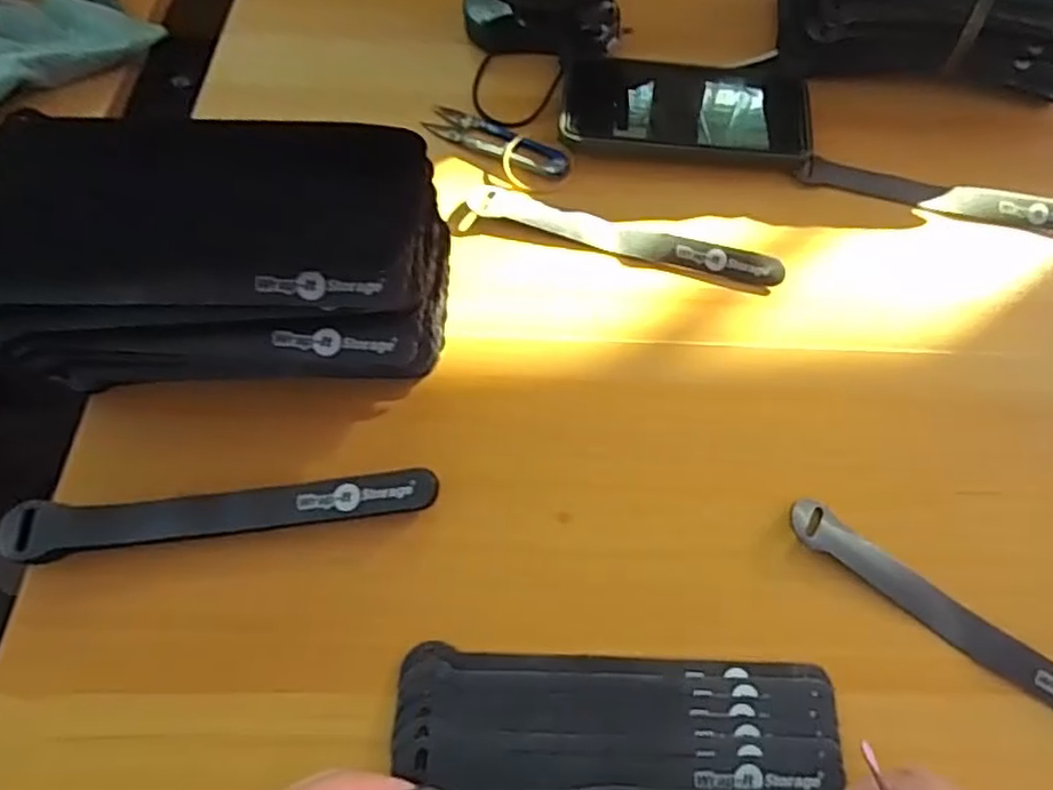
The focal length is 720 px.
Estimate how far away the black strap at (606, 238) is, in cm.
44.1
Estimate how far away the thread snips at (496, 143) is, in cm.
47.2
